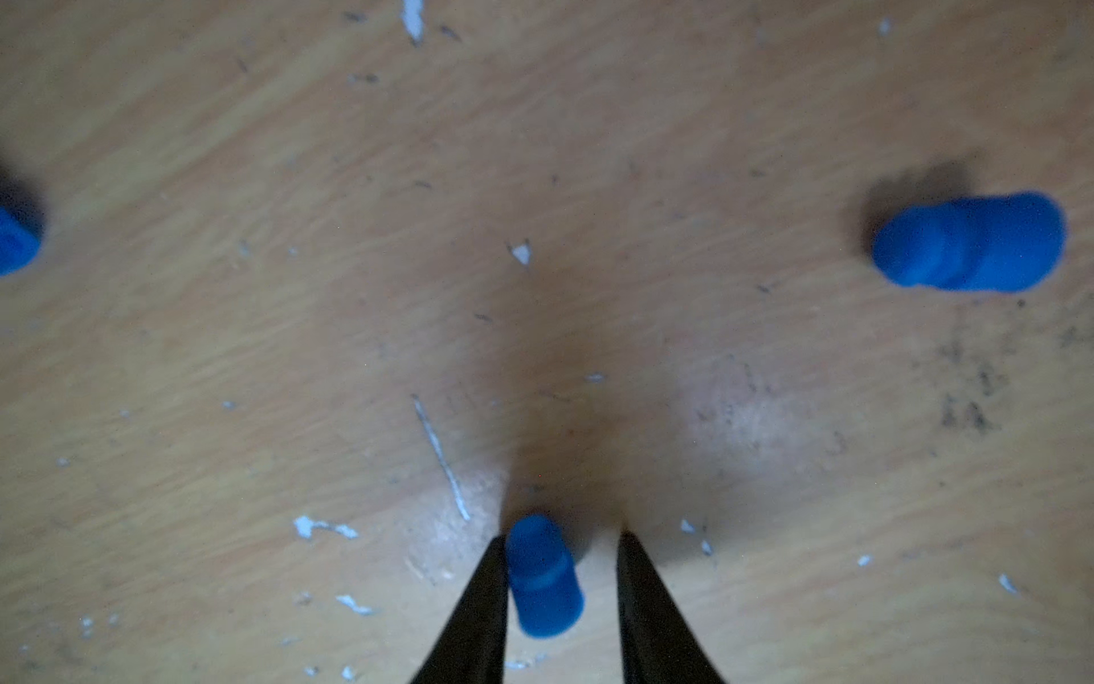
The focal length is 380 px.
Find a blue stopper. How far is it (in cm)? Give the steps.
Pixel: (548, 597)
Edge pixels: (510, 584), (574, 567)
Size in the image = √((574 − 510)² + (584 − 567)²) = 66 px
Real size ≈ 1.4 cm
Distance = focal length × real size ÷ size in the image = 380 × 1.4 ÷ 66 = 8.1 cm
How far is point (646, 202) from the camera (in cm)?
7.4
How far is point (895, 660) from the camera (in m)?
0.098
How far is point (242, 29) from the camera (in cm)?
7.1
